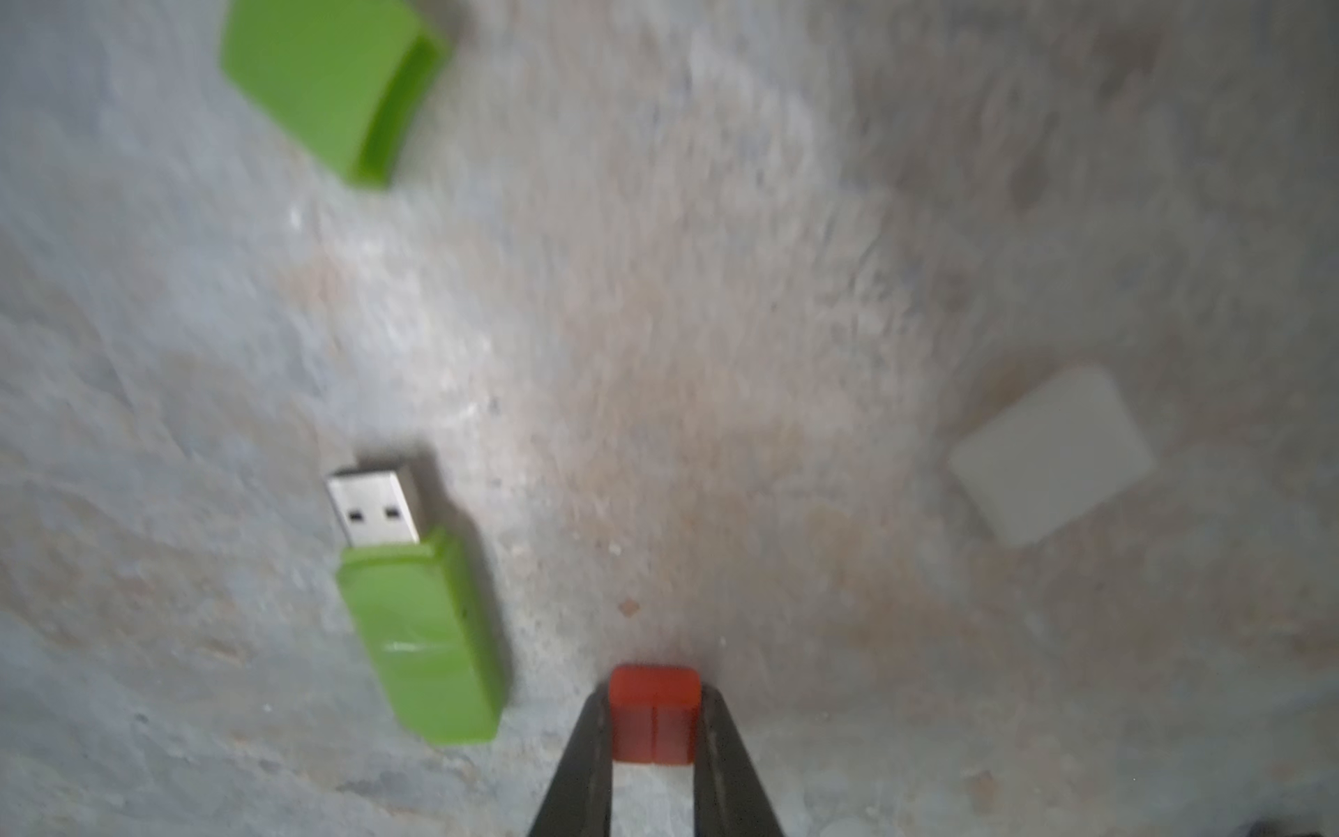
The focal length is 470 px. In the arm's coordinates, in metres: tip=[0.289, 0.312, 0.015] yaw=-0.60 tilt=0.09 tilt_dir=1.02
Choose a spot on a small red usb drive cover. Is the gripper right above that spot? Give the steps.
Small red usb drive cover: pixel (653, 715)
Spot straight below the gripper: (653, 710)
Gap right in the image ≈ -0.001 m
Gap up in the image ≈ 0.008 m
Image right, in the arm's axes = (cos(yaw), sin(yaw)) = (cos(-0.60), sin(-0.60)) = (0.825, -0.565)
Image up, in the arm's axes = (-sin(yaw), cos(yaw)) = (0.565, 0.825)
Move = gap right * image right + gap up * image up = -0.001 * (0.825, -0.565) + 0.008 * (0.565, 0.825) = (0.004, 0.007) m
Target = tip + move = (0.289, 0.312) + (0.004, 0.007) = (0.293, 0.319) m
Length of the move = sqrt(0.004^2 + 0.007^2) = 0.008 m
Lined up (within 0.02 m)? 0.008 < 0.02, so yes
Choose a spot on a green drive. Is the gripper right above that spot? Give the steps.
Green drive: pixel (412, 616)
Spot straight below the gripper: (653, 710)
Gap right in the image ≈ -0.041 m
Gap up in the image ≈ 0.028 m
Image right, in the arm's axes = (cos(yaw), sin(yaw)) = (cos(-0.60), sin(-0.60)) = (0.825, -0.565)
Image up, in the arm's axes = (-sin(yaw), cos(yaw)) = (0.565, 0.825)
Move = gap right * image right + gap up * image up = -0.041 * (0.825, -0.565) + 0.028 * (0.565, 0.825) = (-0.018, 0.046) m
Target = tip + move = (0.289, 0.312) + (-0.018, 0.046) = (0.271, 0.358) m
Length of the move = sqrt((-0.018)^2 + 0.046^2) = 0.049 m
Lined up (within 0.02 m)? 0.049 >= 0.02, so no
